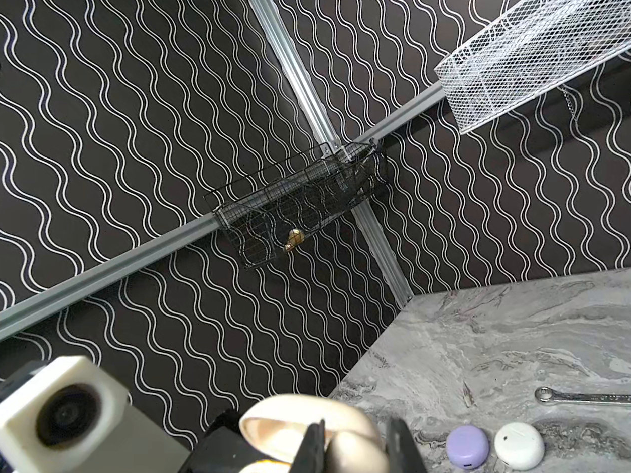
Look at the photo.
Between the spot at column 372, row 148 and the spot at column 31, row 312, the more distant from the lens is the spot at column 372, row 148.
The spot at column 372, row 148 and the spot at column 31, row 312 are 64.5cm apart.
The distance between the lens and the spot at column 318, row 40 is 80.8cm.
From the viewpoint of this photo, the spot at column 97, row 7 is 63.7cm away.
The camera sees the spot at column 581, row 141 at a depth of 51.0cm.
